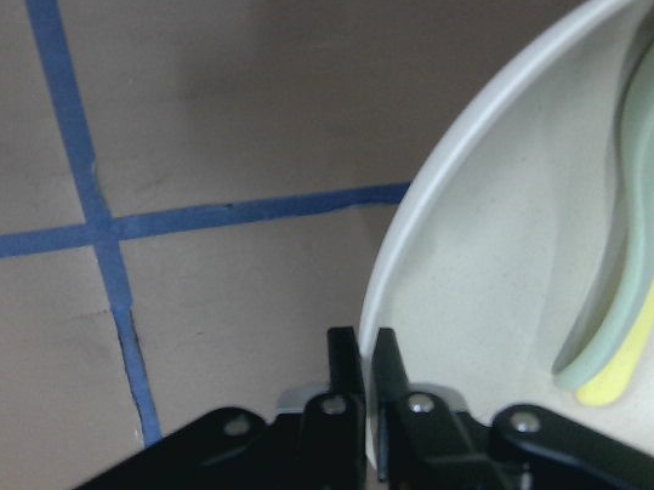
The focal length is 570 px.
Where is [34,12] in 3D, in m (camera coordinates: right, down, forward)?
(-0.097, -0.077, 0.183)

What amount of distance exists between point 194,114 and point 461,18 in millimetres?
106

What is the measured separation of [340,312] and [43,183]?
0.136 metres

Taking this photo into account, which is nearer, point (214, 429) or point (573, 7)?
point (214, 429)

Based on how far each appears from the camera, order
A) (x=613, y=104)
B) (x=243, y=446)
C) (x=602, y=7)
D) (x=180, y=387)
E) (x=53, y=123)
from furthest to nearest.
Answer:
(x=180, y=387) > (x=53, y=123) > (x=613, y=104) > (x=602, y=7) > (x=243, y=446)

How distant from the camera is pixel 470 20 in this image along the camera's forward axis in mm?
210

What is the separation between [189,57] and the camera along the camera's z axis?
0.653 feet

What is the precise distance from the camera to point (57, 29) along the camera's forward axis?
7.36 inches

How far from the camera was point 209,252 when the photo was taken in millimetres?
238

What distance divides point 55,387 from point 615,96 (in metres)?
0.250

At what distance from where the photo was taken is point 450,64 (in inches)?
8.54

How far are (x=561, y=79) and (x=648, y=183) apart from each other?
0.043 metres

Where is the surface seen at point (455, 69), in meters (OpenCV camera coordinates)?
(0.050, -0.068, 0.218)

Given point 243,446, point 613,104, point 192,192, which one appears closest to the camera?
point 243,446

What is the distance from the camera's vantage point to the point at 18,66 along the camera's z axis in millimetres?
190

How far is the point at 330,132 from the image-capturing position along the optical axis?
8.74 inches

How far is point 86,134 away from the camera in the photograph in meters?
0.206

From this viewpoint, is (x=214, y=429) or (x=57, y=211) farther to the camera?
(x=57, y=211)

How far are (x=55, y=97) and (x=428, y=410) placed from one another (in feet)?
0.549

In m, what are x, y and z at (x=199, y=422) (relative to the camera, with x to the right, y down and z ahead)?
(-0.024, 0.033, 0.107)

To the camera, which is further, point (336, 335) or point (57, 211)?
point (57, 211)

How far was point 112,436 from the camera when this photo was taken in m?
0.278

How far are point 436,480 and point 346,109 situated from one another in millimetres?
160
